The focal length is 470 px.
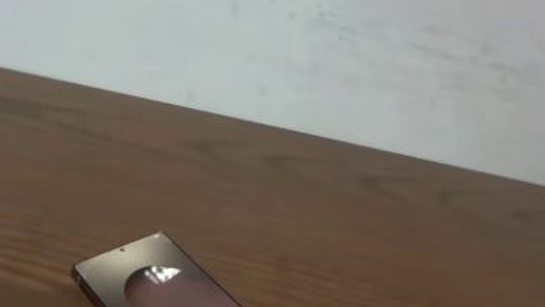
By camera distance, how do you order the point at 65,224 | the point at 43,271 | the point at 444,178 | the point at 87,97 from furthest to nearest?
the point at 444,178
the point at 87,97
the point at 65,224
the point at 43,271

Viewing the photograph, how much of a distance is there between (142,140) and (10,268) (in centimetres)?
21.9

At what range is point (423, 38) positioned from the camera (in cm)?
57.9

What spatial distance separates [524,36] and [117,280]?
0.546 m

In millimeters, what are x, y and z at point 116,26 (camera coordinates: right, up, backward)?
(-182, 146, -546)

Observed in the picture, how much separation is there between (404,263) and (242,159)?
202 millimetres

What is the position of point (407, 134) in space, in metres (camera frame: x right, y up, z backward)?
(0.179, 0.024, -0.639)

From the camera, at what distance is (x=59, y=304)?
28.7cm

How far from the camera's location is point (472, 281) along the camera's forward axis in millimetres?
424

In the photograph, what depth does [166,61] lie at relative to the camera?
1.864 feet

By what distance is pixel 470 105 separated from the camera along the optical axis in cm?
62.6

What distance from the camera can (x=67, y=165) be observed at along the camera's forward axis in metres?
0.426

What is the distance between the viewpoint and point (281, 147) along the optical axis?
571 millimetres

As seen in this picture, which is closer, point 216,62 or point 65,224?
point 65,224

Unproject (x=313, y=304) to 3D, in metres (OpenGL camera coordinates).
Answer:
(0.031, -0.114, -0.348)

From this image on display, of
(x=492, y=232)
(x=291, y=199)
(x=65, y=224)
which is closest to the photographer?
(x=65, y=224)

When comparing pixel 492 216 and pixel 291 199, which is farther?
pixel 492 216

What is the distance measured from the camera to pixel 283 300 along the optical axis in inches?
13.51

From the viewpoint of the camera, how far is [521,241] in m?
0.516

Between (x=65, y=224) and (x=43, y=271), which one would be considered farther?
(x=65, y=224)

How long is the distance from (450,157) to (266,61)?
0.292 m

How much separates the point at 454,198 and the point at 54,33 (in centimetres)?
51.3

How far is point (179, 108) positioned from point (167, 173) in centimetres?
16.0
